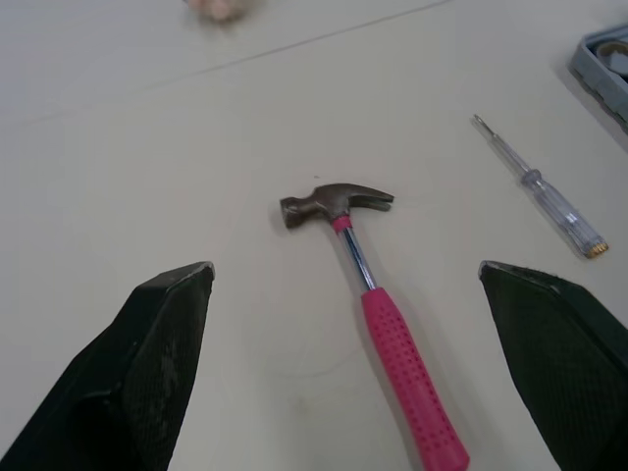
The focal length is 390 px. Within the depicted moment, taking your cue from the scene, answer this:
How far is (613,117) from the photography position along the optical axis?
0.975 feet

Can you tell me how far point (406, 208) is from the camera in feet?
0.892

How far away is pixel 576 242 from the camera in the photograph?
255 millimetres

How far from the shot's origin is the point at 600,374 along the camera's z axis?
0.201 feet

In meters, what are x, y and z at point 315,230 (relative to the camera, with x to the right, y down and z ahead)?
(0.000, -0.004, 0.266)

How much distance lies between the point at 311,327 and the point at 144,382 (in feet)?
0.594

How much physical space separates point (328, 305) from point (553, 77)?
269mm

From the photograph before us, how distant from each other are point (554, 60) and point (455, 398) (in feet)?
0.958

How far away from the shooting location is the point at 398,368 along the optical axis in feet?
0.692

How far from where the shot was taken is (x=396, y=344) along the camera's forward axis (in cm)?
21.5

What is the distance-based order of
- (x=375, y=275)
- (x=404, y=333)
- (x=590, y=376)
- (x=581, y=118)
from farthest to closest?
(x=581, y=118), (x=375, y=275), (x=404, y=333), (x=590, y=376)

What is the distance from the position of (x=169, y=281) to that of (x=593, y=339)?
78mm

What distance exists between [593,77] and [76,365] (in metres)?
0.376

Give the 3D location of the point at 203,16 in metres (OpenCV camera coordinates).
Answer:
(-0.106, -0.208, 0.363)

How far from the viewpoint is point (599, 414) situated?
0.203 ft

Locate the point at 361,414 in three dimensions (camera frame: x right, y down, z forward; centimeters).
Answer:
(2.6, 10.1, 21.7)

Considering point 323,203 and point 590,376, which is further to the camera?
point 323,203

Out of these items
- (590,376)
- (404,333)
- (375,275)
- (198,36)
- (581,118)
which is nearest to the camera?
(590,376)

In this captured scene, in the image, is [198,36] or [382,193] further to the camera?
[198,36]

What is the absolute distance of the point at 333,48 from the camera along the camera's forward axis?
34.4 cm

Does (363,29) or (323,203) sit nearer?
(323,203)

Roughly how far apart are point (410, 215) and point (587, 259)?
0.387 ft

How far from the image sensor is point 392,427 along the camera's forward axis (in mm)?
215
